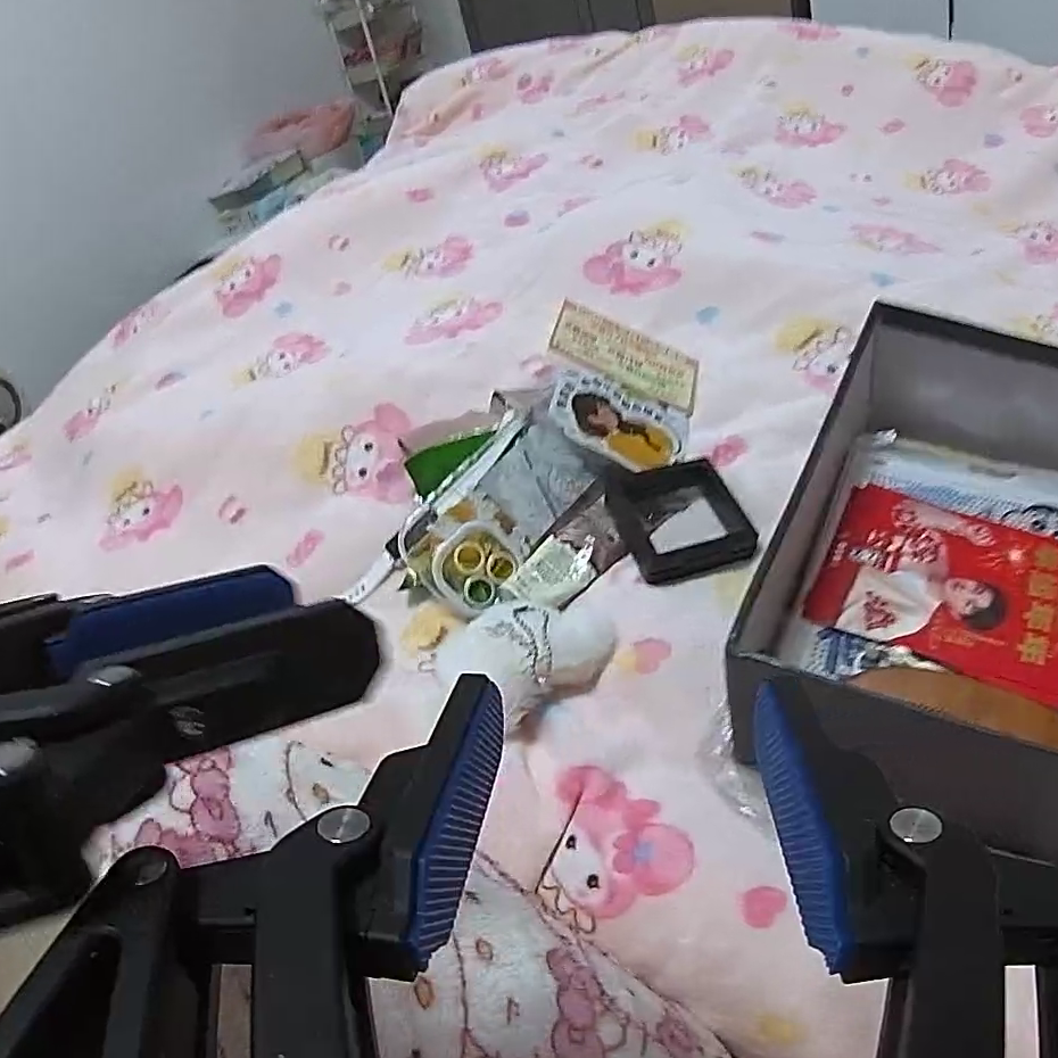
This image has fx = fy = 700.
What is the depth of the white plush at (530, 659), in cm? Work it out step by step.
True size: about 5.5 cm
Edge pixels: (498, 604), (553, 697)
Apparent size = sqrt((553 - 498)^2 + (697 - 604)^2) = 108 px
Depth = focal length * true size / apparent size = 700 * 5.5 / 108 = 35.6 cm
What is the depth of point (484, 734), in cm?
10.7
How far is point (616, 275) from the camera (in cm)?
57.0
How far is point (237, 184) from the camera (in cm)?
176.5
